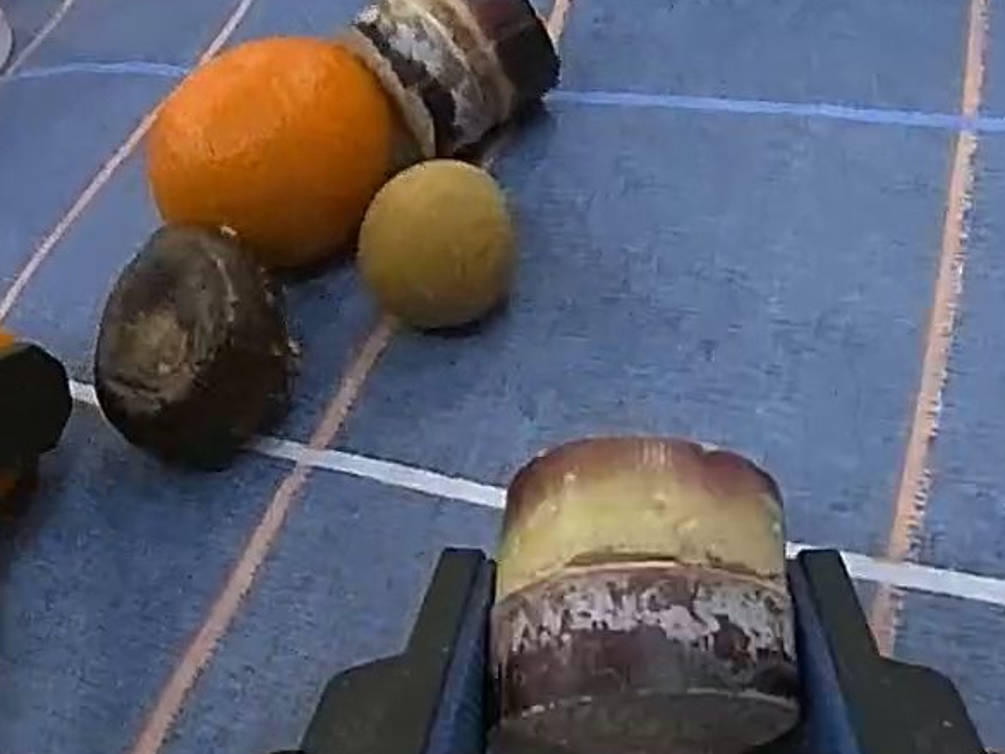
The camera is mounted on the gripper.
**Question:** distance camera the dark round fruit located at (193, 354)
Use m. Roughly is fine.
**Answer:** approx. 0.15 meters

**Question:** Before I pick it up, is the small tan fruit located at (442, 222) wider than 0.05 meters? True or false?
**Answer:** false

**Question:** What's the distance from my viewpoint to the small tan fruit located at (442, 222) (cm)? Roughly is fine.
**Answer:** approx. 16 centimeters

